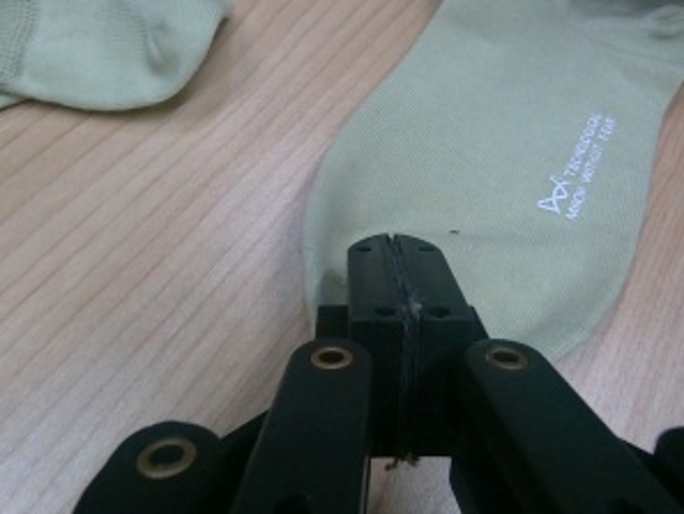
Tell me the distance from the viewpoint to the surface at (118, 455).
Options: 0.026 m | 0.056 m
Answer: 0.056 m
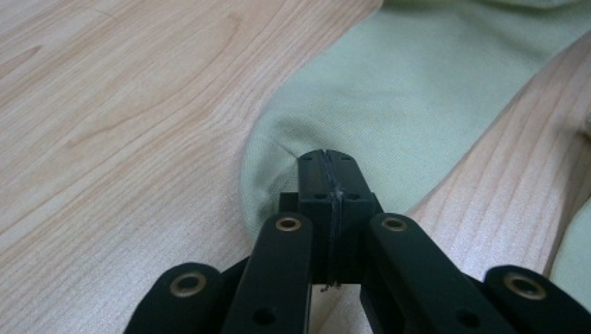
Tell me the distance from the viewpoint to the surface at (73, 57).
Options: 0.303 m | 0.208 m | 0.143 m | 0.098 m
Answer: 0.143 m
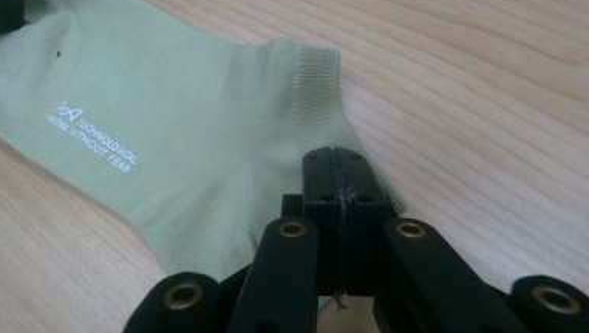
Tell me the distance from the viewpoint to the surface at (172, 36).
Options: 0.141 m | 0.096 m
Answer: 0.141 m
